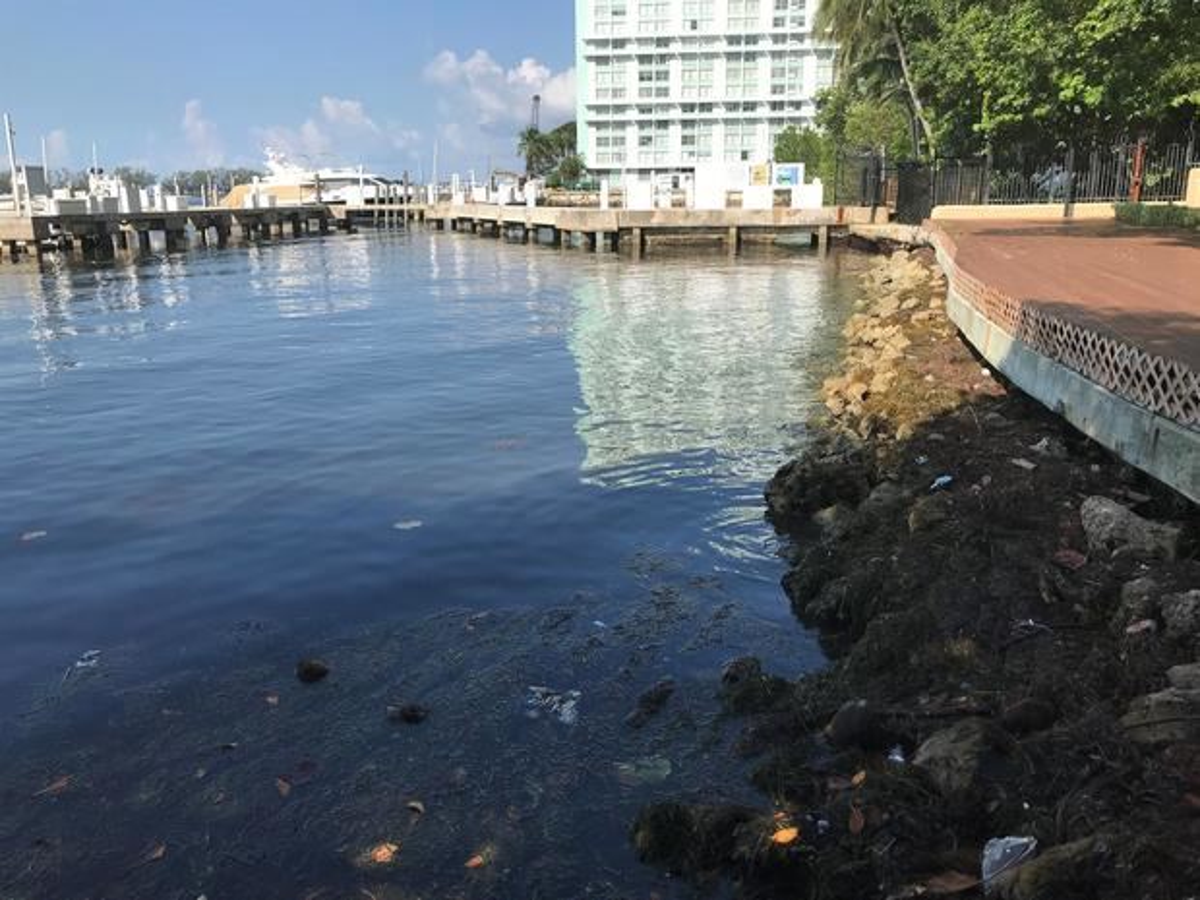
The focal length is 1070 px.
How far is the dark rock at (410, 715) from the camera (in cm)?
618.8
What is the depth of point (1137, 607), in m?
5.980
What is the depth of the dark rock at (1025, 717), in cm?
500.8
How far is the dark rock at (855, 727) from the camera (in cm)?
529.7
